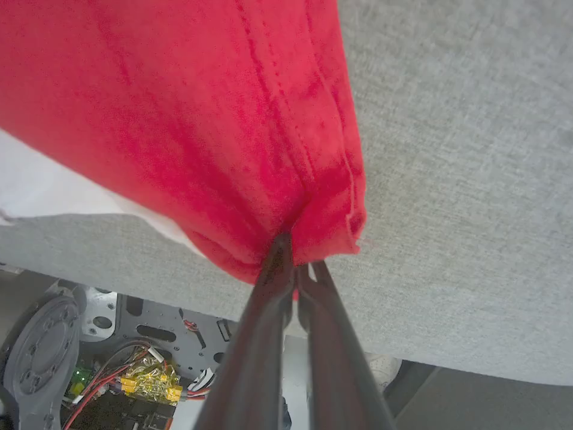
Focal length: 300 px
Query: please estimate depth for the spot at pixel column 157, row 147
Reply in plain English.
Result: The spot at pixel column 157, row 147 is at a depth of 0.093 metres.
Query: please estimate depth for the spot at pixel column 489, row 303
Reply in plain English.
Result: The spot at pixel column 489, row 303 is at a depth of 0.132 metres.
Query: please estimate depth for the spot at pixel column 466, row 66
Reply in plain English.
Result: The spot at pixel column 466, row 66 is at a depth of 0.084 metres.
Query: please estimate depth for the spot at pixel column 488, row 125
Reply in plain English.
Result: The spot at pixel column 488, row 125 is at a depth of 0.092 metres.
